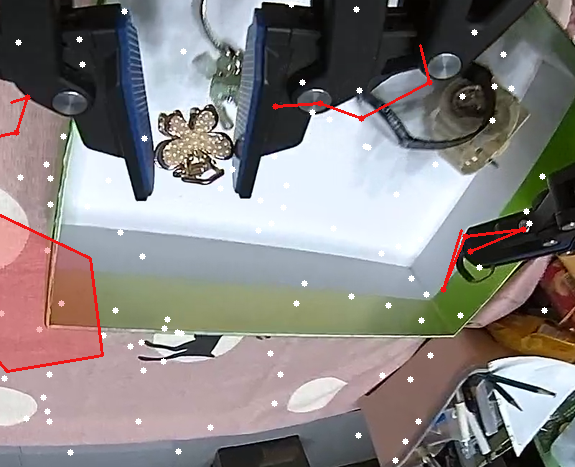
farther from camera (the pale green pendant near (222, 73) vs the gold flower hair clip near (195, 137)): pale green pendant
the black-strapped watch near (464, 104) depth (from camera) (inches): 9.0
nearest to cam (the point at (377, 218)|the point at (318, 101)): point at (318, 101)
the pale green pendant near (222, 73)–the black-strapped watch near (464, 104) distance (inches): 5.2
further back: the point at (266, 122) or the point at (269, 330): point at (269, 330)
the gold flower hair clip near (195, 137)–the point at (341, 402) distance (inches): 17.4
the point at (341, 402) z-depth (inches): 19.4
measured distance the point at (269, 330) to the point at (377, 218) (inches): 4.8
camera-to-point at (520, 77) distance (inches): 10.2
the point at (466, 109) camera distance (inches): 9.0
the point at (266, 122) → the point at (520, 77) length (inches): 9.8
